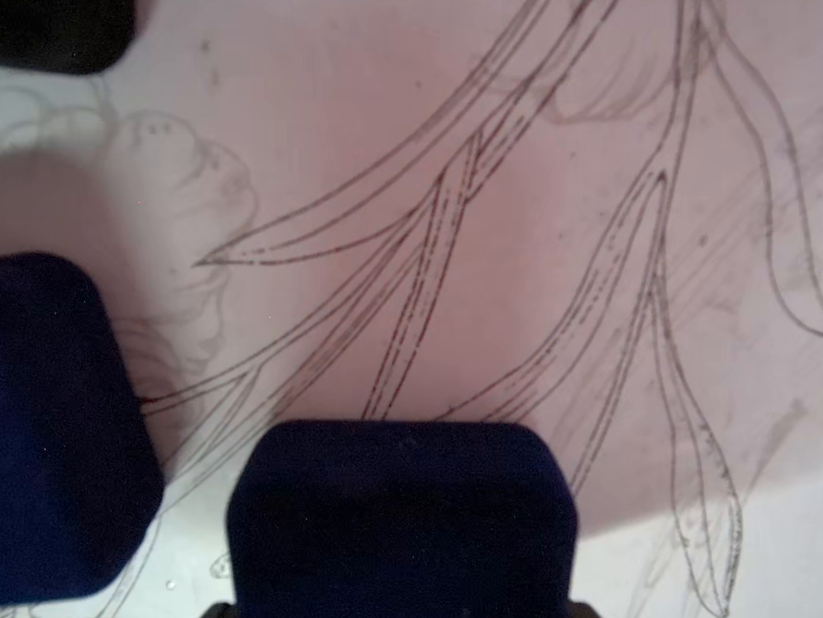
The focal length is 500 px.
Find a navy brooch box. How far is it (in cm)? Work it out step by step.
Location: (398, 529)
Opposite edges: (232, 573), (569, 578)
Size in pixels = √((569 − 232)² + (578 − 573)²) = 337 px
Real size ≈ 5.7 cm
Depth = focal length × real size / size in pixels = 500 × 5.7 / 337 = 8.5 cm
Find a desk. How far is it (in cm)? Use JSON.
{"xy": [781, 452], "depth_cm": 10.1}
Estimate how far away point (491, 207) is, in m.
0.085
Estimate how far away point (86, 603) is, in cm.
11.6
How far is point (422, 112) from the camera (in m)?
0.081
